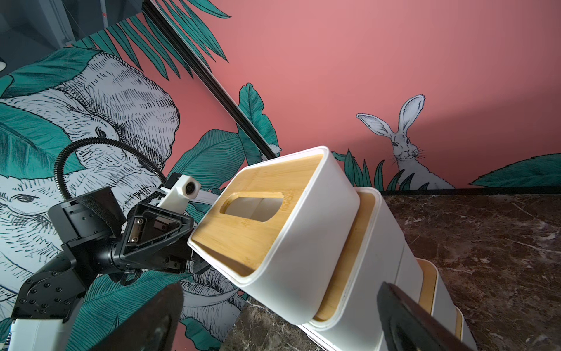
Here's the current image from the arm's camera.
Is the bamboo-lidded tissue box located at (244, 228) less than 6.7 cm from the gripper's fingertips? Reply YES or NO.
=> NO.
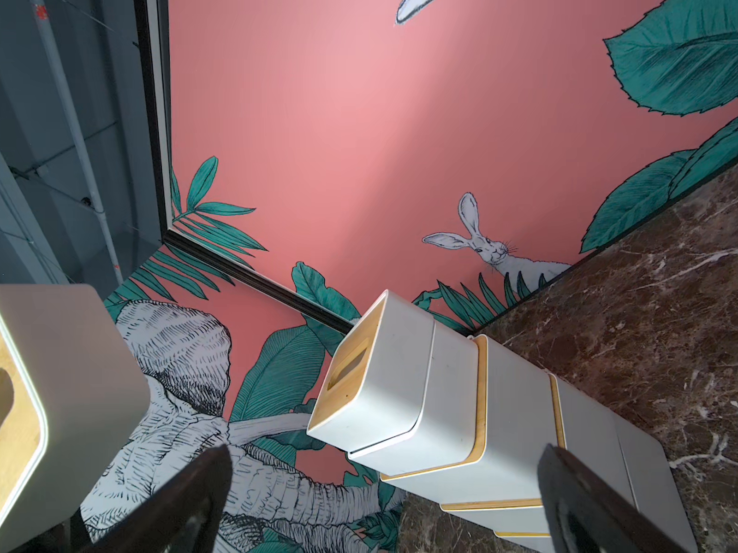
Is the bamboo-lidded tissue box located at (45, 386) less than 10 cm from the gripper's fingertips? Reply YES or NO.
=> NO.
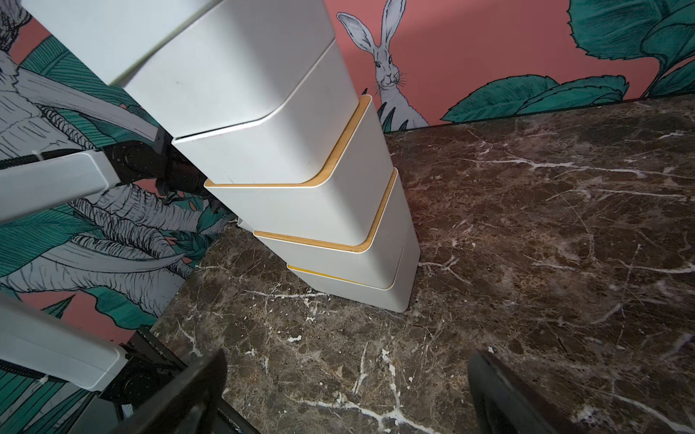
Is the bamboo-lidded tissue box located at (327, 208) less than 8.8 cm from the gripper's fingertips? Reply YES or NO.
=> NO.
